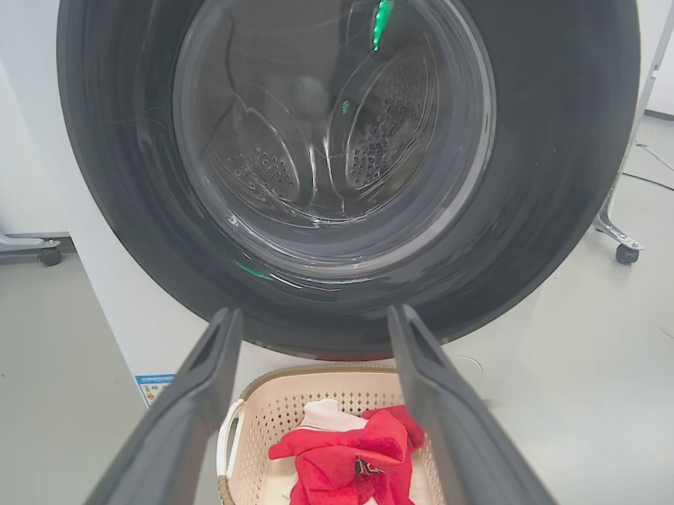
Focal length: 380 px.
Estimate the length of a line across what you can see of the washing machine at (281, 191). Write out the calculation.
Physical size ≈ 50.4 cm
Edges: (65, 191), (606, 191)
Size in pixels = 606 - 65 = 541 px
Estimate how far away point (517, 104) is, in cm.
32.4
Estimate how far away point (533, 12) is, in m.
0.28
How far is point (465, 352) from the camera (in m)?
0.54
